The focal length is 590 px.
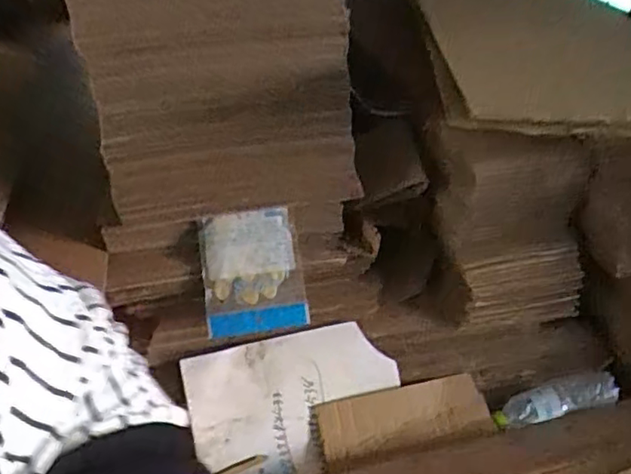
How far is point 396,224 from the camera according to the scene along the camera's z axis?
2.878 ft

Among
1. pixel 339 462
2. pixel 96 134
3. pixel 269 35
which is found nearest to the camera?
pixel 269 35

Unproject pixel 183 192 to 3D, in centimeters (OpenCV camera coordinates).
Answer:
(-17.3, -5.8, 79.7)

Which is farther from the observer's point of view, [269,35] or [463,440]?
[463,440]

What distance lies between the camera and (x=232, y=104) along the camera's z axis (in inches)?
28.90

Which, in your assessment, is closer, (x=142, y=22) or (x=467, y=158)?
(x=142, y=22)

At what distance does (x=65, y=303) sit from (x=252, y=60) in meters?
0.47

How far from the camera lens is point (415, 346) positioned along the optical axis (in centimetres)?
93.2

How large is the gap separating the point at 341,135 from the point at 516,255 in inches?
12.69

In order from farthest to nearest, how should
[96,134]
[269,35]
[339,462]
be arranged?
[339,462] → [96,134] → [269,35]

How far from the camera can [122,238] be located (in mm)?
813

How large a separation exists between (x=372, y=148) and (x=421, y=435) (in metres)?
0.44

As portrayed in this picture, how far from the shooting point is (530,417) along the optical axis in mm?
886

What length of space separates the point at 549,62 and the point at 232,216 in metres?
0.55

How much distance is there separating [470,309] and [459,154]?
249mm

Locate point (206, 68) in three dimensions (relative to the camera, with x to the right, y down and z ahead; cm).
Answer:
(-12.6, -19.6, 70.1)

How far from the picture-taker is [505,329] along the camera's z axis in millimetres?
914

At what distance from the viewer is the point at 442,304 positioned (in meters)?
0.92

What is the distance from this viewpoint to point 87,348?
0.978 ft

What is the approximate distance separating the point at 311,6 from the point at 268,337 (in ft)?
1.50

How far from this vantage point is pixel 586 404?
3.001 feet

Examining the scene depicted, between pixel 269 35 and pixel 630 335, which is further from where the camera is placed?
pixel 630 335

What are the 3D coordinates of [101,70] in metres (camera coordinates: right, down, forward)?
(-0.252, -0.196, 0.719)
